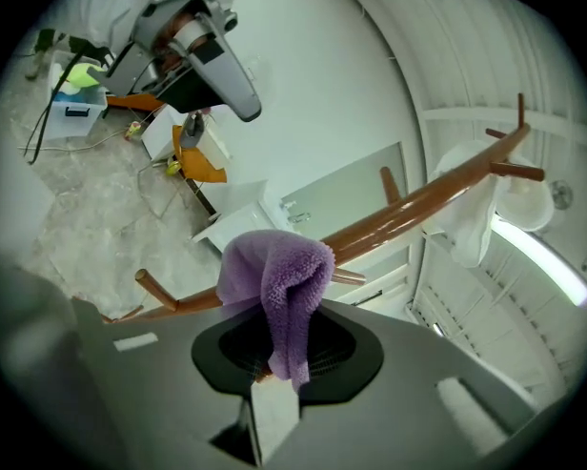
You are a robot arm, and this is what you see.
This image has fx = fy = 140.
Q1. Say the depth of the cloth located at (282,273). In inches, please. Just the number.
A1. 3

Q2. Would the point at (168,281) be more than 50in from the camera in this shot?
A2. Nope.

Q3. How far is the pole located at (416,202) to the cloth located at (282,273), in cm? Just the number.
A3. 15

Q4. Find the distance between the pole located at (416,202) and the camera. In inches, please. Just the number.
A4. 5

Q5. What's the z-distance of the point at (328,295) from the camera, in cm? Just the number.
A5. 270

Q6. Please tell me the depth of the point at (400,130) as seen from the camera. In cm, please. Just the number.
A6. 119

